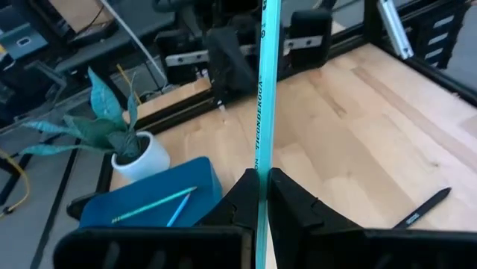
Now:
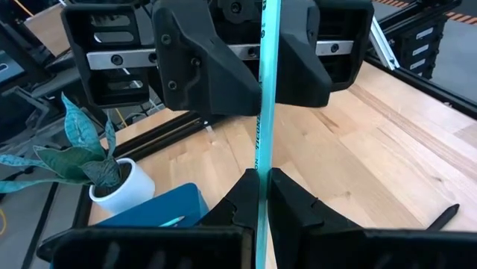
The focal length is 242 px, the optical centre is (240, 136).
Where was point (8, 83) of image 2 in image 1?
[29, 57]
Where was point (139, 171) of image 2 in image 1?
[156, 144]
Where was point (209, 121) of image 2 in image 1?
[223, 100]
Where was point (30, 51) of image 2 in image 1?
[52, 26]
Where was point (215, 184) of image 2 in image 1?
[226, 159]
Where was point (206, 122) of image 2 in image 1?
[219, 102]
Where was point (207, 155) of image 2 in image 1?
[220, 133]
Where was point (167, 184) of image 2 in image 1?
[181, 157]
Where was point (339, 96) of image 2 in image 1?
[350, 83]
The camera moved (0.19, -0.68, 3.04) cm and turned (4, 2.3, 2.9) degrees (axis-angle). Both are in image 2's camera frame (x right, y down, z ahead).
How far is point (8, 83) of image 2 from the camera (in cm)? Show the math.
Same point in image 1: (29, 57)
Lens distortion: small
Without the rotation = (29, 57) rotated by (-4, -2.3, -2.9) degrees = (12, 84)
Shift in x = 12 - 8 = 4 px, too small to triangulate
Estimated depth ~ 137.6 cm
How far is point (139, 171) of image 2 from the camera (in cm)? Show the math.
Same point in image 1: (156, 144)
Lens distortion: small
Without the rotation = (156, 144) rotated by (-4, -2.3, -2.9) degrees = (145, 166)
Shift in x = 145 - 139 = 6 px, too small to triangulate
Estimated depth ~ 47.3 cm
